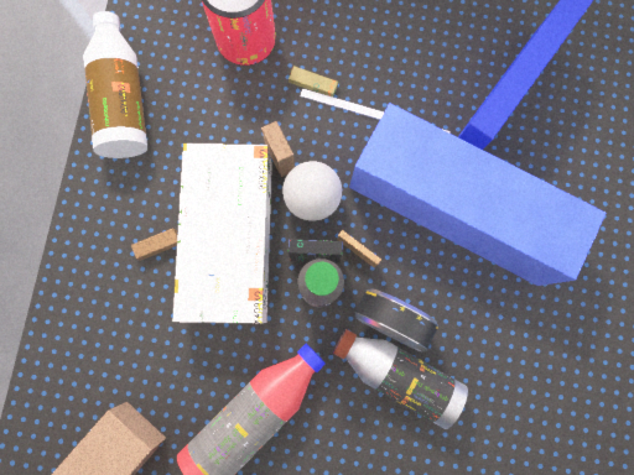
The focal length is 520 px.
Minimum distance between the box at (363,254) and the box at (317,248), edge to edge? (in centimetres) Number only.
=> 1
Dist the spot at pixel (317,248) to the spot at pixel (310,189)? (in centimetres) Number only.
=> 6
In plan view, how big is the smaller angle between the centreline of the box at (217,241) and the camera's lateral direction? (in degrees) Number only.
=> 89
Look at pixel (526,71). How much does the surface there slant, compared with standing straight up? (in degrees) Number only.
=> 90
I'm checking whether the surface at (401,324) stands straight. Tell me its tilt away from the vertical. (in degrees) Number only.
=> 88
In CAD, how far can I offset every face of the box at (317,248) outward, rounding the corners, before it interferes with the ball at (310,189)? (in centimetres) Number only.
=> 3
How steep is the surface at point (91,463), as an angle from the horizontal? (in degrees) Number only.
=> 0
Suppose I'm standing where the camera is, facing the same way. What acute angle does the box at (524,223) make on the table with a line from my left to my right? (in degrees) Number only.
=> 28
